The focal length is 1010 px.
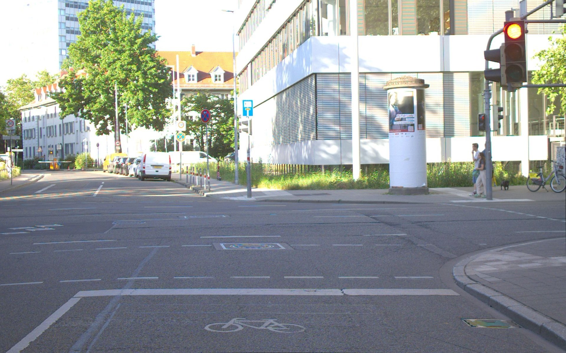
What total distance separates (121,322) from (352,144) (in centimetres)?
3801

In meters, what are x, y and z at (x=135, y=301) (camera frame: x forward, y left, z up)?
(10.68, 1.54, -1.36)

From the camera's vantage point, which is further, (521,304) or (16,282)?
(16,282)

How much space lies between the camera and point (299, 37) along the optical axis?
186 feet

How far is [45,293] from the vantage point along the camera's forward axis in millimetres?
11791

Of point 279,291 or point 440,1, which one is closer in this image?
point 279,291

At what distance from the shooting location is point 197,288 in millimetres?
11758

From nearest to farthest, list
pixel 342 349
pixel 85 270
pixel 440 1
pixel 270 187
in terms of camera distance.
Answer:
pixel 342 349, pixel 85 270, pixel 270 187, pixel 440 1

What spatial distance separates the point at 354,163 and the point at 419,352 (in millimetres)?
39074

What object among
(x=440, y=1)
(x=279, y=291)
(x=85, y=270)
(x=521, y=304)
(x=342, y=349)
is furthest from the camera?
(x=440, y=1)

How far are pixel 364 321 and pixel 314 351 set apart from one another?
1.53 metres

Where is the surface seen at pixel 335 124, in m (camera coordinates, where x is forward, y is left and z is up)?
(47.10, -2.55, 2.23)

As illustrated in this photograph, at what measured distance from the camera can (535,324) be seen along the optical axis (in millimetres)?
9368

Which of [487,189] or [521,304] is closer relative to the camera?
[521,304]

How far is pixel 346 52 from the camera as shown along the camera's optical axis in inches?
1849

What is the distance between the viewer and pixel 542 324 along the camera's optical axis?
916 centimetres

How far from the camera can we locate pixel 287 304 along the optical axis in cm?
1064

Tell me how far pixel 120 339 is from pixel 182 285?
3495 mm

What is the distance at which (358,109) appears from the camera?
4719 centimetres

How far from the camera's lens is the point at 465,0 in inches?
1883

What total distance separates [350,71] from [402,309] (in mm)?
37072

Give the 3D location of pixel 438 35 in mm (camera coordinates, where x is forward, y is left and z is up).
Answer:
(47442, -7410, 6417)

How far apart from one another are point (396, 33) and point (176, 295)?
139 feet
